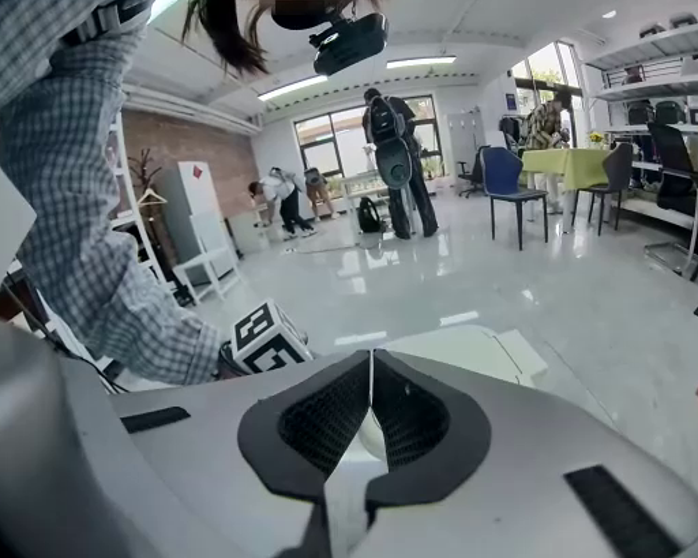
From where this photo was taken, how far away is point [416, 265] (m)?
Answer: 1.58
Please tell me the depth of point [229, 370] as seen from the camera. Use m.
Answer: 0.21
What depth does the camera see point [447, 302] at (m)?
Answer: 1.08
